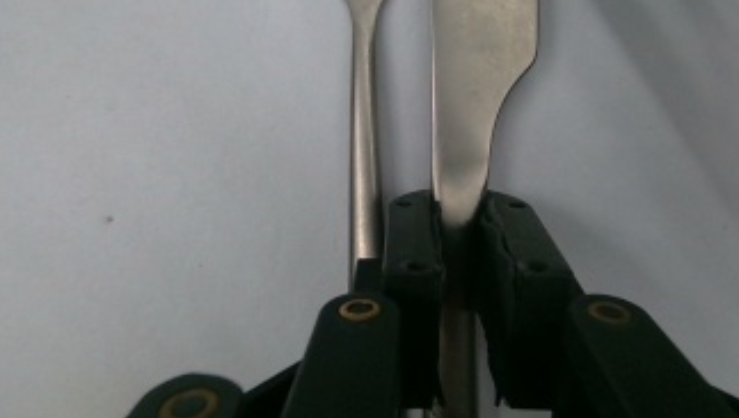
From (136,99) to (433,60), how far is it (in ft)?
0.212

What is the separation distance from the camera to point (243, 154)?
0.108 m

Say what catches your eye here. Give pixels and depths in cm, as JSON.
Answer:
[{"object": "metal knife", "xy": [479, 58], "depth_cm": 8.2}, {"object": "metal fork", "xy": [364, 92], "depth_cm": 10.1}]

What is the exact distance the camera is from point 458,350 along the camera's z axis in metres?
0.088

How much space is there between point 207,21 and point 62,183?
0.048 metres

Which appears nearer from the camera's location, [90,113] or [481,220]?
[481,220]

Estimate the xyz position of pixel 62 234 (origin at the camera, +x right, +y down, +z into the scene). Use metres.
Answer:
(-0.068, 0.006, 0.116)

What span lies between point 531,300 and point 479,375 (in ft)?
0.103

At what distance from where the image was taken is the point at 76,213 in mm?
114

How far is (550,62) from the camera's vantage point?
98 millimetres

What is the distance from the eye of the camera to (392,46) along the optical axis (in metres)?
0.099

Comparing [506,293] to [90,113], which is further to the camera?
[90,113]

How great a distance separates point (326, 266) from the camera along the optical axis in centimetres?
11.0

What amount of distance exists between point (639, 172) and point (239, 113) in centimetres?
8.5

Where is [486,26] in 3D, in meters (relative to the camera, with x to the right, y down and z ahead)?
(0.020, -0.030, 0.081)

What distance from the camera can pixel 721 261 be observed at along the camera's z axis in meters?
0.101

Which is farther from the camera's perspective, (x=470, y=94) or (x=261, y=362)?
(x=261, y=362)

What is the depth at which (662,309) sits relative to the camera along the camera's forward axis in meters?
0.105
